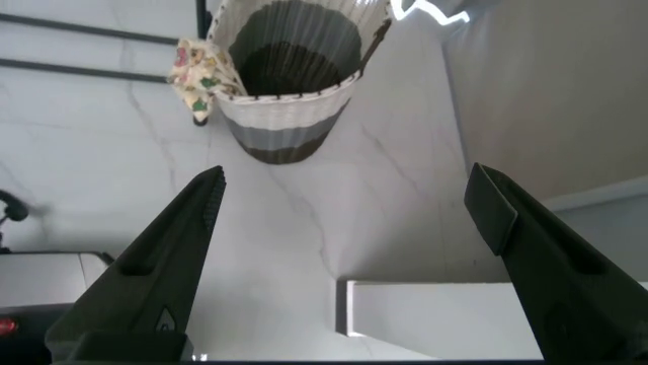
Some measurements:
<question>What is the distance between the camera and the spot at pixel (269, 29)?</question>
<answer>Around 92.3 cm.</answer>
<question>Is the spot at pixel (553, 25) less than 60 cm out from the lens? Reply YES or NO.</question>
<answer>NO.</answer>
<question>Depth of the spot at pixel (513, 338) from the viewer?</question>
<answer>Around 45.0 cm.</answer>
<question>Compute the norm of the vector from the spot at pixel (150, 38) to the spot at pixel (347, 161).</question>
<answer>Around 75.4 cm.</answer>
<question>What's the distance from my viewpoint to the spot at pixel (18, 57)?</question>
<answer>Around 91.4 cm.</answer>
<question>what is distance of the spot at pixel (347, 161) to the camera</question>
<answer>Around 114.5 cm.</answer>
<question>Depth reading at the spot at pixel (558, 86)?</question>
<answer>Around 101.5 cm.</answer>
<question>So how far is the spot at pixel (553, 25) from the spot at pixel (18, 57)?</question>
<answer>Around 162.1 cm.</answer>
